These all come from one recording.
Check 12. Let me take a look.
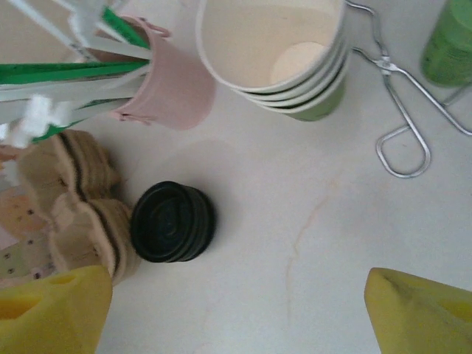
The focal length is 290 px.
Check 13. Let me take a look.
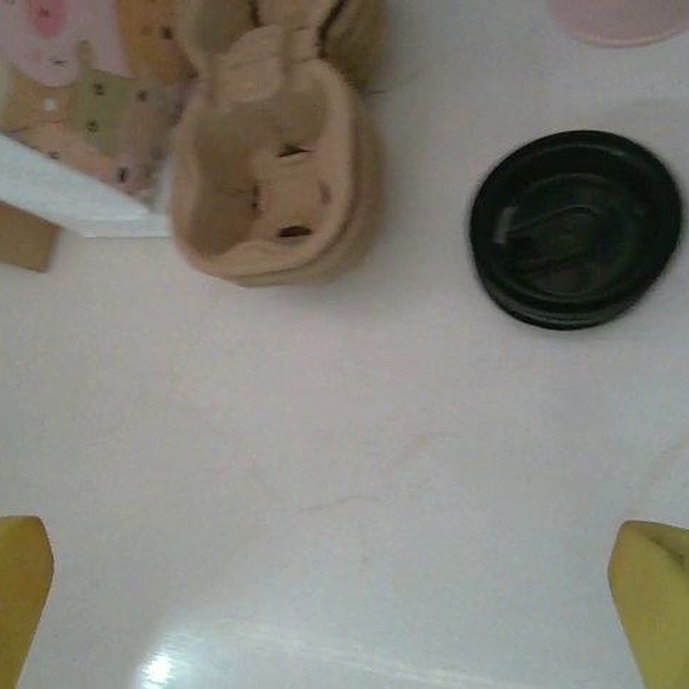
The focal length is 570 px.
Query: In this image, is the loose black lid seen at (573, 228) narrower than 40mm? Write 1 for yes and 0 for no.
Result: 0
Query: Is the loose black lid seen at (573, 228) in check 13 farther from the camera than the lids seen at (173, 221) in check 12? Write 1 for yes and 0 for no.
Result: 0
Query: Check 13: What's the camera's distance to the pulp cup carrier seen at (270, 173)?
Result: 320mm
